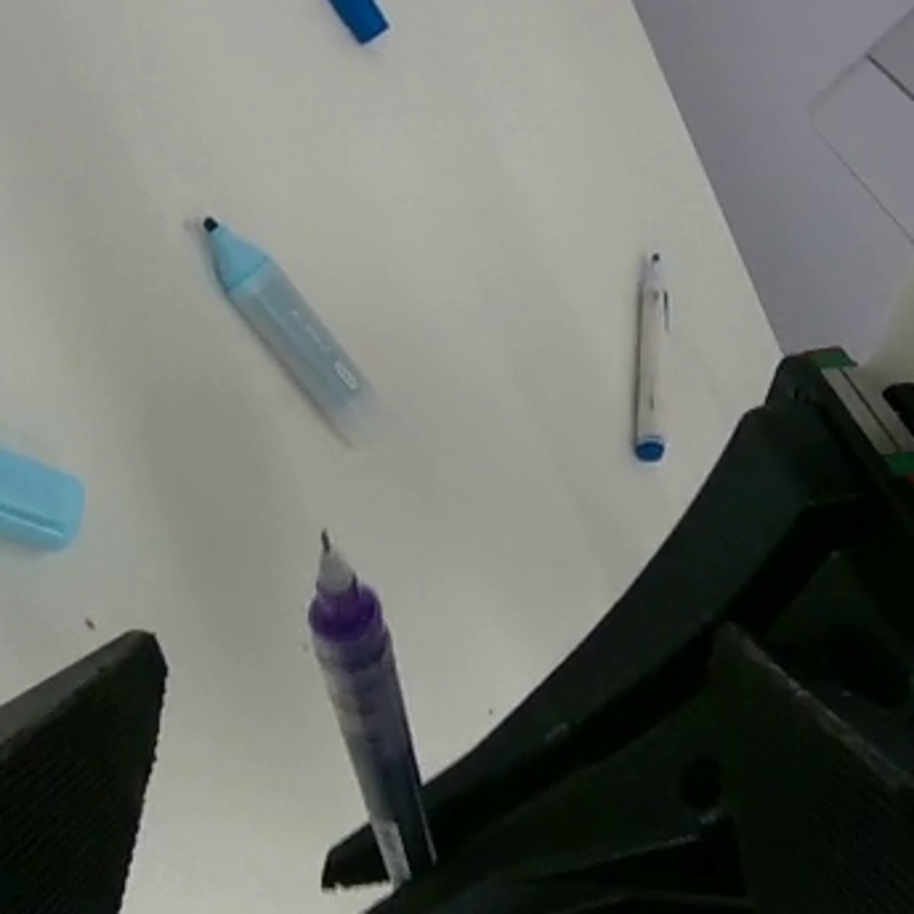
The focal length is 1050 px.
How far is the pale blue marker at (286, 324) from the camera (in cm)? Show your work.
Physical size: about 9.3 cm
Edges: (204, 223), (362, 417)
Apparent size = sqrt((362 - 204)^2 + (417 - 223)^2) = 250 px
Distance from the camera = focal length * physical size / apparent size = 1050 * 9.3 / 250 = 39.1 cm
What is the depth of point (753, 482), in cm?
15.4
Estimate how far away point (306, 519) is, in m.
0.387
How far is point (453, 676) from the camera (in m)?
0.423
